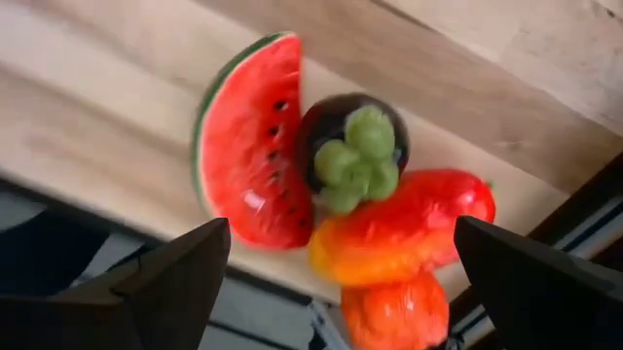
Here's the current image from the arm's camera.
**Question:** In this picture, how far from the camera is the red-orange mango at 409,228? In cm, please.
**Answer:** 16.6 cm

**Question:** how far the surface at 146,283 from the red-orange mango at 409,228
In cm, please.
**Answer:** 13.3 cm

**Question:** Is the surface at 410,44 located more distant from the camera compared to the orange-red fruit at 394,311? Yes or no?
**Answer:** no

**Question:** Along the camera's optical axis, how much farther is the surface at 279,251 than the surface at 146,283? In cm, please.
**Answer:** 20.5 cm

**Question:** Report the depth value at the surface at 320,284. In cm, please.
**Answer:** 28.6 cm

